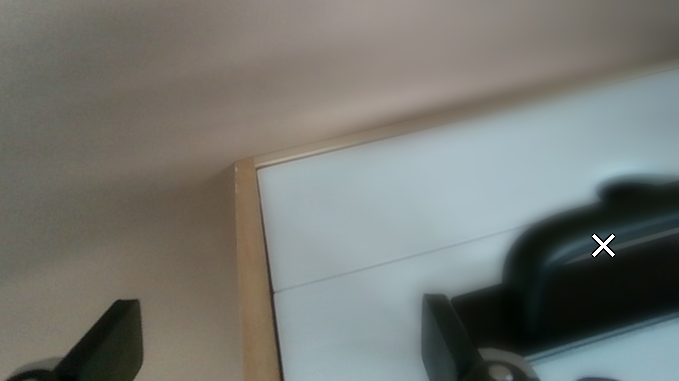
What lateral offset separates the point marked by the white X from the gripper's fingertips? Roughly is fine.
10 cm to the right
